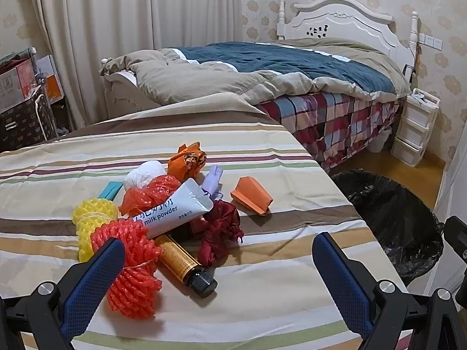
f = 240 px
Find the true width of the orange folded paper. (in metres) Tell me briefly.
Around 0.033 metres across.
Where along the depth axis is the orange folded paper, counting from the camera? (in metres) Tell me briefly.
Its depth is about 0.269 metres.
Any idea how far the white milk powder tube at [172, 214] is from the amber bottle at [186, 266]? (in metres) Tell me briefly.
Around 0.048 metres.
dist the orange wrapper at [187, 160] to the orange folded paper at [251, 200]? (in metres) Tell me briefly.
roughly 0.092 metres
